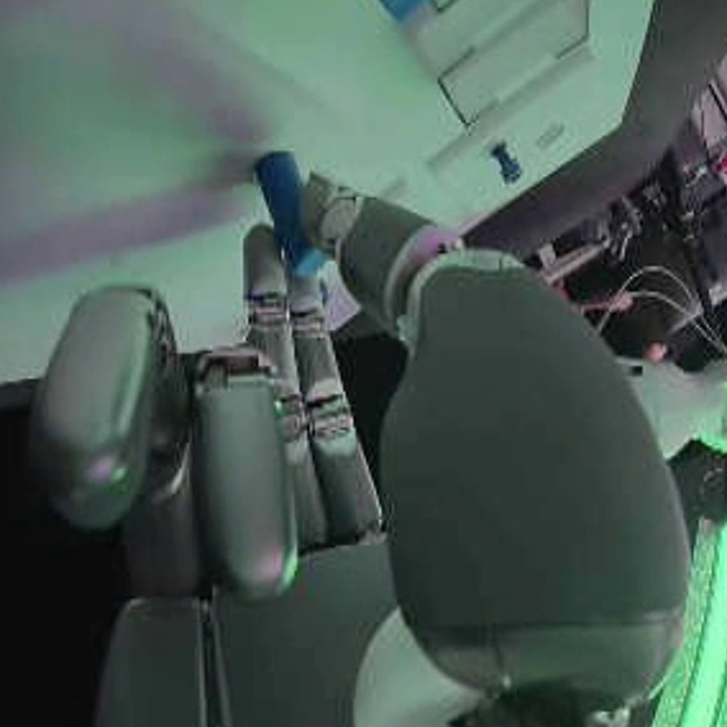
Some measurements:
A string stretched from pixel <262, 116> to pixel <206, 308> would measure 13.7 cm.
The estimated distance from pixel <88, 175> to pixel <533, 190> is 37.4 cm.
The vector from pixel <172, 190> to pixel <300, 78> has a length of 6.1 cm.
Looking through the camera, pixel <300, 78> is about 10.6 cm away.
Looking at pixel <533, 190> and pixel <88, 175>, what sits nearer the lens is pixel <88, 175>.
